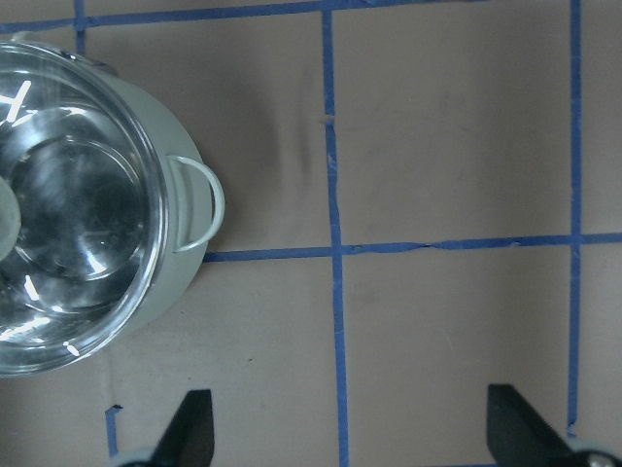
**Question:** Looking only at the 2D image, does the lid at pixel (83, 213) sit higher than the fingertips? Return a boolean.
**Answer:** True

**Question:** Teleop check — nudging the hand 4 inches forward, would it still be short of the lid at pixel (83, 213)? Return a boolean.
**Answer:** True

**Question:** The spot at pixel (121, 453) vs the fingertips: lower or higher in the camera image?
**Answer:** Lower

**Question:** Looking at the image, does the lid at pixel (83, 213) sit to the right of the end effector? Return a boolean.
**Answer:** False

